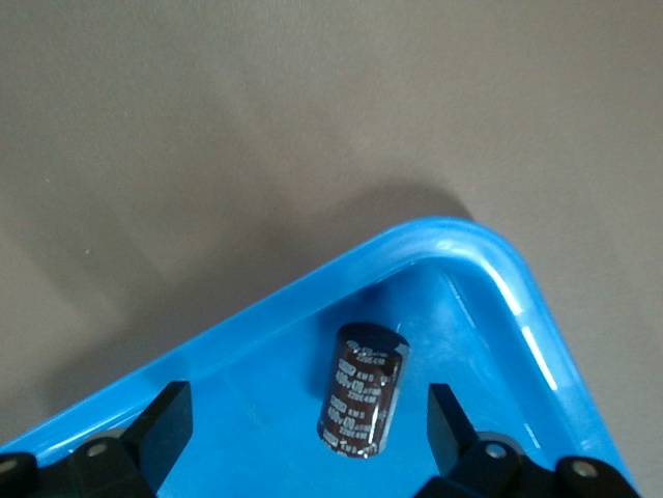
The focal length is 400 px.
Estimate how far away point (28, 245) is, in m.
0.17
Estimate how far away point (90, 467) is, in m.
0.10
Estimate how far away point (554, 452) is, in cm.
17.7
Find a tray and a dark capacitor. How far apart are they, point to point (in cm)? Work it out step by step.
Tray: at (487, 259), depth ~ 13.8 cm
Dark capacitor: at (363, 389), depth ~ 15.3 cm
Offset in the image plane ~ 6.5 cm
Depth offset = 15.3 - 13.8 = 1.5 cm
Straight-line distance = sqrt(offset in the image plane**2 + depth offset**2) = sqrt(6.5**2 + 1.5**2) = 6.7 cm
